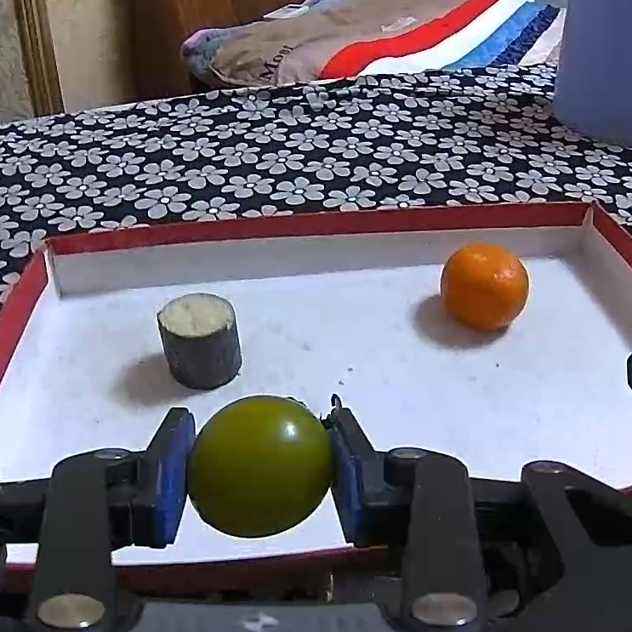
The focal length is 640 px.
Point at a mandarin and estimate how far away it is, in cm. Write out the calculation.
Pixel: (485, 282)
Opposite edges: (477, 329), (491, 244)
Size in the image = √((491 − 477)² + (329 − 244)²) = 86 px
True size ≈ 4.2 cm
Depth = focal length × true size / size in the image = 640 × 4.2 / 86 = 31.3 cm
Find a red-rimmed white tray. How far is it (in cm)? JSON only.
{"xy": [333, 298], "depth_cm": 32.8}
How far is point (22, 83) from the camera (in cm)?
103.9
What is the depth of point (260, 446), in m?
0.129
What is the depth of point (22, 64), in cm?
102.4
